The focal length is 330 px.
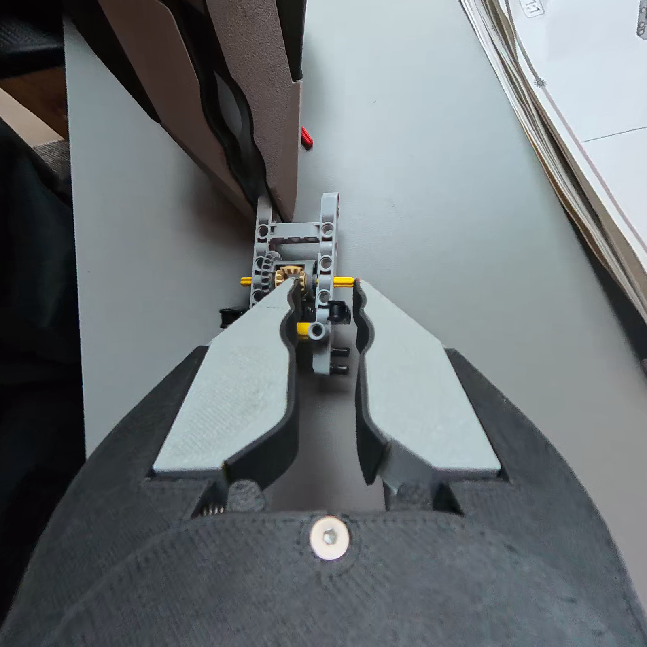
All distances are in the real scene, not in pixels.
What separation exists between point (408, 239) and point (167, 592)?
16.2 centimetres

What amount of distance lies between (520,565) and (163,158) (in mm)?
228

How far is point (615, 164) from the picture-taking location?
153 millimetres

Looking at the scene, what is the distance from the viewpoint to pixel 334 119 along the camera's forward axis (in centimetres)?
18.3

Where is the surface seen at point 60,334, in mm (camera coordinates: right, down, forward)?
(-140, 6, 176)

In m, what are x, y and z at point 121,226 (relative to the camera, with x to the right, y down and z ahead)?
(-0.114, -0.055, 0.185)

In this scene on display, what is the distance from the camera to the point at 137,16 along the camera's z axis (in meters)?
0.12

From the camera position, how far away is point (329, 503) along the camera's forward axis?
0.16m

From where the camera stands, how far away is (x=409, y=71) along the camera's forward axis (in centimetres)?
18.2

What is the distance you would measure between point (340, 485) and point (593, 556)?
11.7cm

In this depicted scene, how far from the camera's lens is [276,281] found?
15.0 centimetres

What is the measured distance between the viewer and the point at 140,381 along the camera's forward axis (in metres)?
0.17

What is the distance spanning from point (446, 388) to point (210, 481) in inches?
2.25

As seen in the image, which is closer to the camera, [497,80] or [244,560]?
[244,560]

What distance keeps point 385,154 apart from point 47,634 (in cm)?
20.2

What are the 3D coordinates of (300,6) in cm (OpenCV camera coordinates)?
(-0.8, -11.2, 11.2)

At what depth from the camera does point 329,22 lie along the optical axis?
0.628 ft

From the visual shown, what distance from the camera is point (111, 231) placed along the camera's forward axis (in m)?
0.18

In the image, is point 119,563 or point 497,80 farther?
point 497,80

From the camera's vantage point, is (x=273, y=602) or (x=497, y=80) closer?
(x=273, y=602)

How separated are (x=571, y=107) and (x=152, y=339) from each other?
24.8 cm
